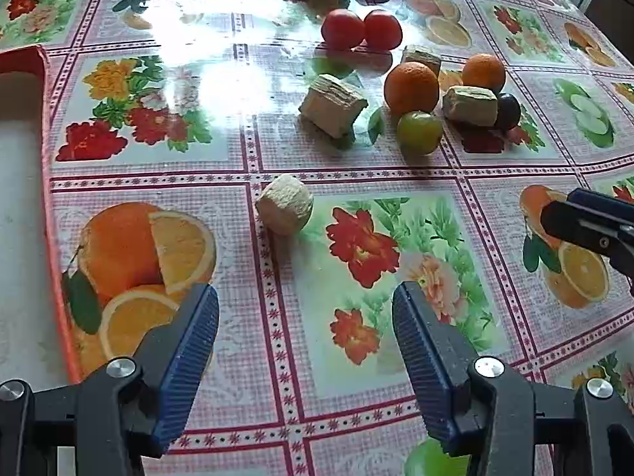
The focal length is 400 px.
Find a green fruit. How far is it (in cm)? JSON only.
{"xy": [418, 131], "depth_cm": 21.9}
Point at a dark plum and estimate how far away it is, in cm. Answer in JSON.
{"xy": [508, 110], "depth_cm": 25.4}
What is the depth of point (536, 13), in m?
0.398
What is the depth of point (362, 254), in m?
0.186
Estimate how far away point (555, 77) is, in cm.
32.7
